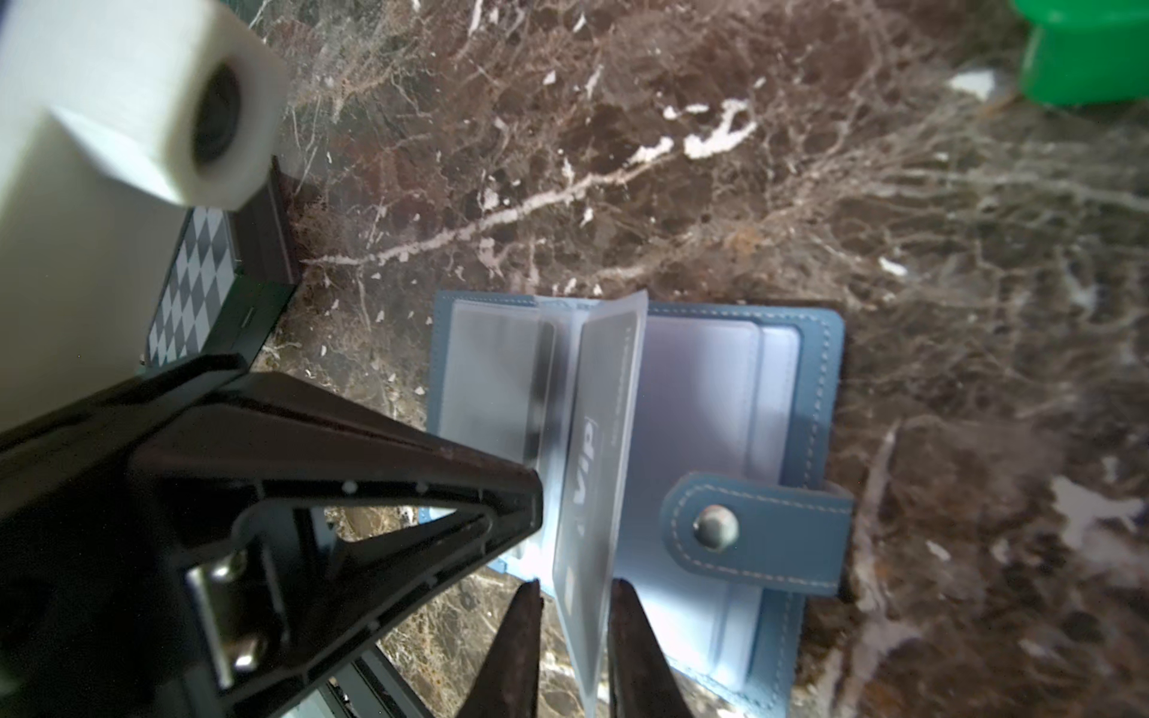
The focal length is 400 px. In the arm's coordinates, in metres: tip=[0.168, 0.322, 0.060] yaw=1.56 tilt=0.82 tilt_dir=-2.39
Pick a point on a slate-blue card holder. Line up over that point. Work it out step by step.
Slate-blue card holder: at (802, 398)
Going straight down, the gripper lands at: (641, 555)
Gap right in the picture ≈ 0.047 m
Gap up in the picture ≈ 0.045 m
Picture right, in the arm's axes = (cos(yaw), sin(yaw)) = (cos(1.56), sin(1.56)) = (0.011, 1.000)
Picture up, in the arm's axes = (-sin(yaw), cos(yaw)) = (-1.000, 0.011)
Move = gap right × picture right + gap up × picture up = 0.047 × (0.011, 1.000) + 0.045 × (-1.000, 0.011) = (-0.044, 0.047) m
Target = tip + move = (0.168, 0.322) + (-0.044, 0.047) = (0.124, 0.369) m
Distance to move = √((-0.044)² + 0.047²) = 0.064 m
Lined up already (within 0.02 m)? 0.064 ≥ 0.02, so no
